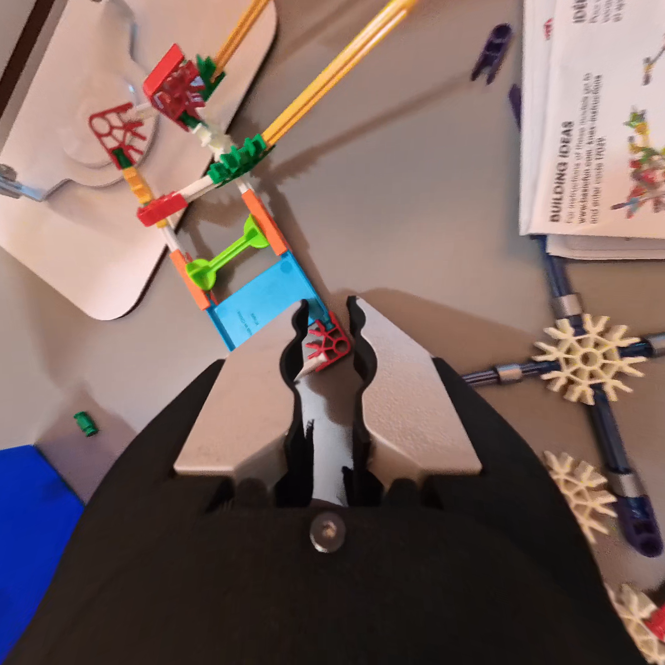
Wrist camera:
Which is closer to the camera if you compare point (x=11, y=48) and point (x=489, y=352)? Answer in JSON.
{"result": "point (x=489, y=352)"}
Tell me whether point (x=363, y=213) is closer to the camera than point (x=80, y=64). Answer in JSON.
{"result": true}
From point (x=11, y=48), how far is point (x=80, y=64) (cm)? Answer in JSON.
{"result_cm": 8.5}
How far is it from point (x=185, y=80) over to point (x=363, y=213) (cm)? Answer in JSON.
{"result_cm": 9.3}
Depth estimate for point (x=185, y=80), please. Measure in cm. Answer in JSON.
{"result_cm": 11.5}
What's the distance from my viewpoint to point (x=220, y=196) (cm)? Answer in JSON.
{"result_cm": 17.5}
Distance between point (x=489, y=352) and point (x=220, y=196) please
Measure in cm. Answer in JSON.
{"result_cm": 17.4}
